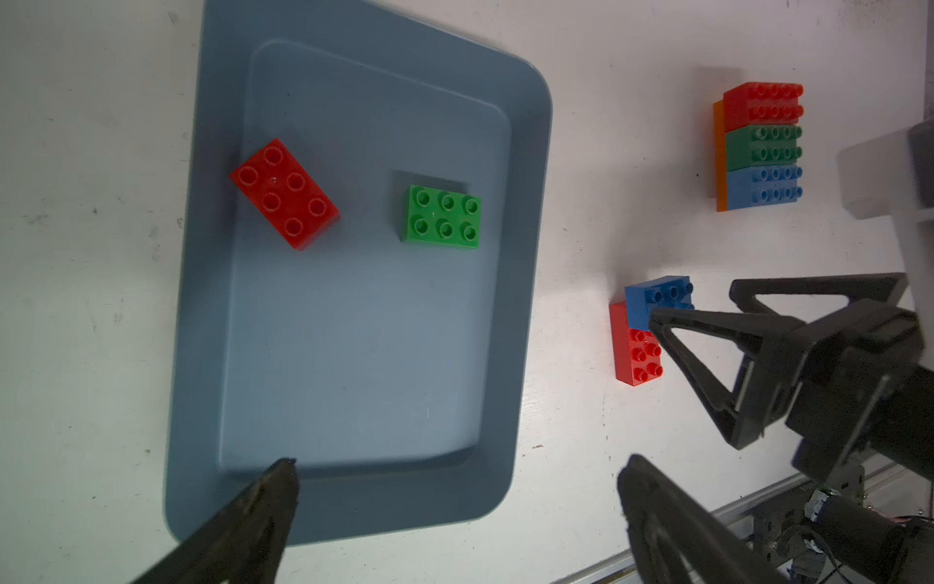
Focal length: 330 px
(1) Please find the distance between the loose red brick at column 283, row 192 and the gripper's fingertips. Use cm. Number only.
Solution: 16.2
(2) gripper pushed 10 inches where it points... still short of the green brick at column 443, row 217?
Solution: No.
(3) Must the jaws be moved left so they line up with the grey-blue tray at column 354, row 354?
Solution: Yes.
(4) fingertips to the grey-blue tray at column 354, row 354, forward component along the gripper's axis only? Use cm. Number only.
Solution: 11.2
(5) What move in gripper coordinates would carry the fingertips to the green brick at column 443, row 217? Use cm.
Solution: left 1.2, up 3.1, forward 14.2
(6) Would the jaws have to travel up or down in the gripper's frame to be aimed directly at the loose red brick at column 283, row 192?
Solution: up
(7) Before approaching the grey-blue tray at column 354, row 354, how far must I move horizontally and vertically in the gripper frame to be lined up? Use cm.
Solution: left 7.1, down 4.6
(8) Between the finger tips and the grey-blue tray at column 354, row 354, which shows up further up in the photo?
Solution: The grey-blue tray at column 354, row 354.
